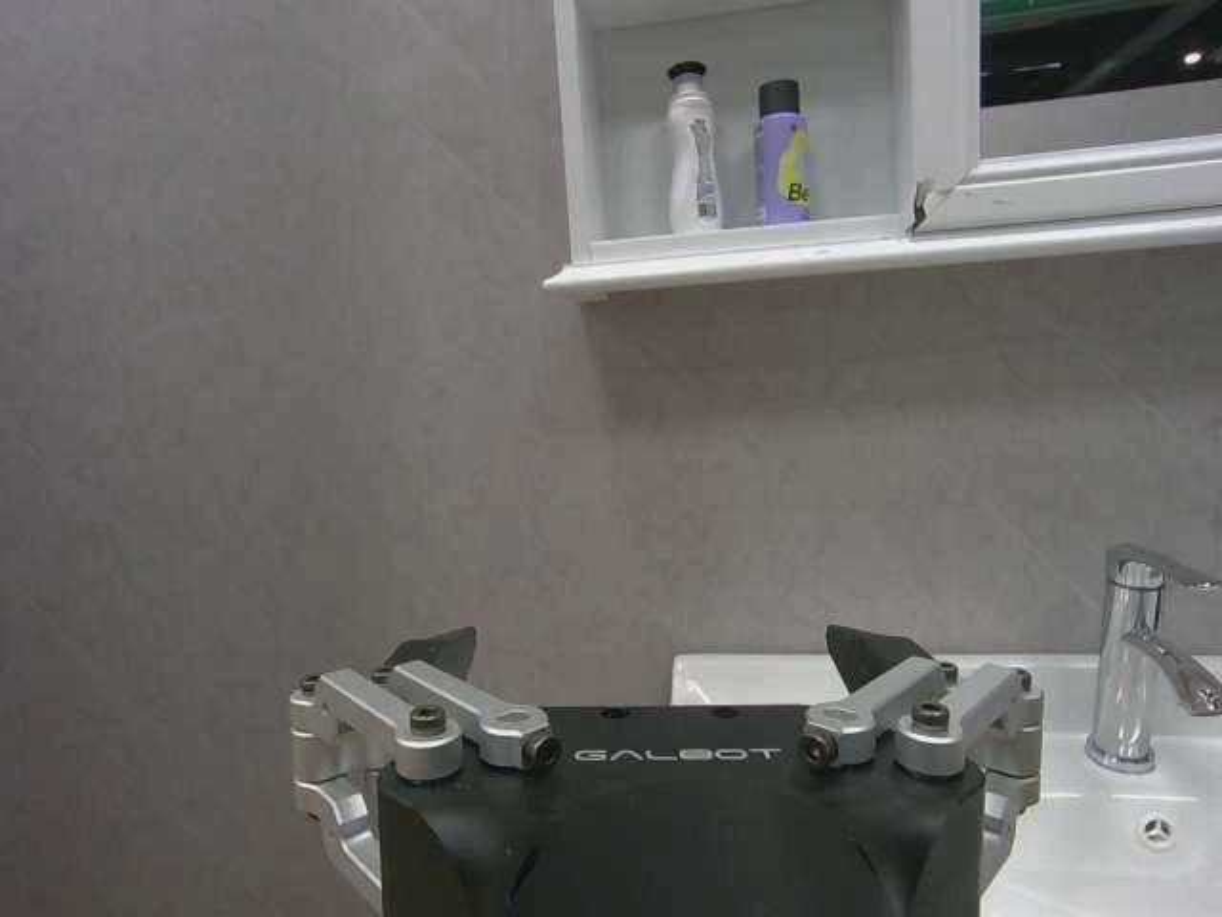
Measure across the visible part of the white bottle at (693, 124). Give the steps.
True span ≈ 14.3 cm
Opposite edges: (691, 61), (697, 229)
Span in pixels = √((697 - 691)² + (229 - 61)²) = 168 px
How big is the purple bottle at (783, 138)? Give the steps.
True span ≈ 11.7 cm
Opposite edges: (783, 81), (783, 222)
Span in pixels = 222 - 81 = 141 px
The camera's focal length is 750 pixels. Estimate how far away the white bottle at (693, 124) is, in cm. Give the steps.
Distance = focal length · true span / span in pixels = 750 · 14.3 / 168 = 63.8 cm
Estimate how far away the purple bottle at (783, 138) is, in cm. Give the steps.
Distance = focal length · true span / span in pixels = 750 · 11.7 / 141 = 62.2 cm
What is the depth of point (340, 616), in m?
0.840
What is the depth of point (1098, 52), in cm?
59.5
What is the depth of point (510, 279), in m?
0.743
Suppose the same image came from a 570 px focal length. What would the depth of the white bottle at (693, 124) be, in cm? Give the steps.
Distance = focal length · true span / span in pixels = 570 · 14.3 / 168 = 48.5 cm
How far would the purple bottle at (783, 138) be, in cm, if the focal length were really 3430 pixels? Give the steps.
Distance = focal length · true span / span in pixels = 3430 · 11.7 / 141 = 284.6 cm
